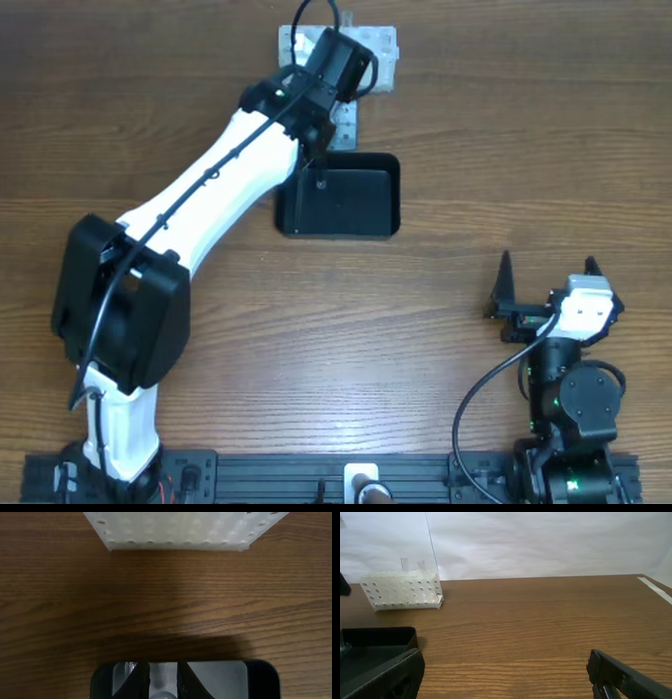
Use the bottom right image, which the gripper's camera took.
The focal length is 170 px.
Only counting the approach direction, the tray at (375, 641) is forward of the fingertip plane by 0.152 metres.
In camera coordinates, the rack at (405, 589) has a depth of 0.432 metres.
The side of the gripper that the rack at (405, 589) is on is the left.
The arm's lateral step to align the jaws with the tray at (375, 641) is 0.265 metres to the left.
